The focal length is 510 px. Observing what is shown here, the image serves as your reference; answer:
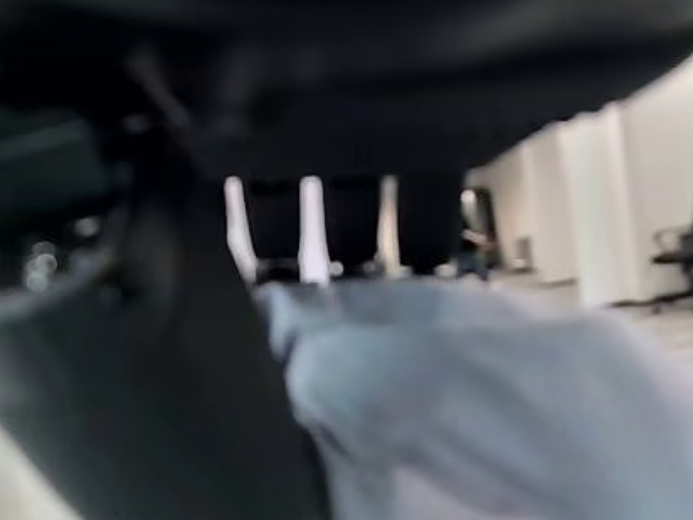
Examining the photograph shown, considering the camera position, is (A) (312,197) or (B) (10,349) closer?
(B) (10,349)

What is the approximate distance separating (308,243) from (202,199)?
2.73 inches

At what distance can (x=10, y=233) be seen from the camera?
0.067 m

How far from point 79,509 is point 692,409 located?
0.121 m

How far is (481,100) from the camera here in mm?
62

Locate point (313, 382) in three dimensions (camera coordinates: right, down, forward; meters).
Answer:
(-0.007, 0.026, 0.105)

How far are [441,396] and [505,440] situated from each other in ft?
0.052

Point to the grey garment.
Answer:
(485, 470)

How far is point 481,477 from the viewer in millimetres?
101

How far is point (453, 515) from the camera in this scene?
0.098 metres

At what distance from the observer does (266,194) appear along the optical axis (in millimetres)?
127

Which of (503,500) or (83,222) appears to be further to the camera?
(503,500)

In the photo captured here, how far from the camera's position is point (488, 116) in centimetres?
6.4

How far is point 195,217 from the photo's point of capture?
0.226 ft

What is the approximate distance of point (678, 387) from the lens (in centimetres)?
10.8

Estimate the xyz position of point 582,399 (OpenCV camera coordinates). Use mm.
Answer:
(50, 30, 105)

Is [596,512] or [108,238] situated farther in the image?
[596,512]

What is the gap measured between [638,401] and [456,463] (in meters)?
0.042
